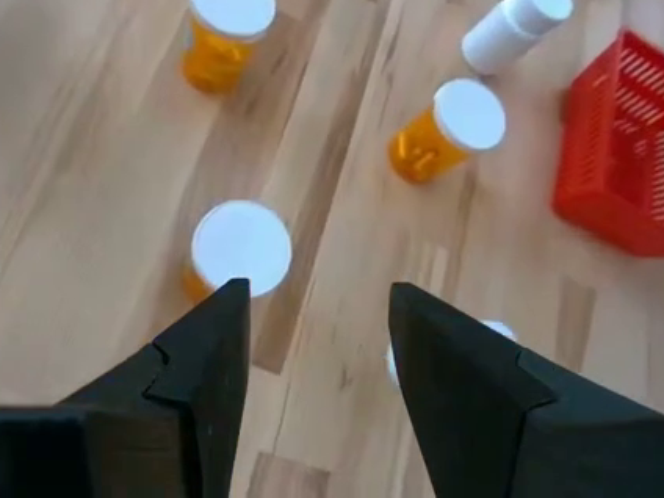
### wrist view, how much up or down to line the jaws with the round white cap at 234,3? (Unit: centimeters)
up: 7.2 cm

### How big is the sideways gap from the hand to the round white cap at 234,3, and which way? (Unit: centimeters)
left: 3.5 cm

### Does the basket at 644,176 appear on the right-hand side relative to the gripper? Reply YES or NO.
YES

### camera to the round white cap at 234,3 distance pls
(Unit: centimeters)
26.2 cm

### How much farther forward along the gripper's axis is the basket at 644,176 than the fingertips? (Unit: centimeters)
30.9 cm

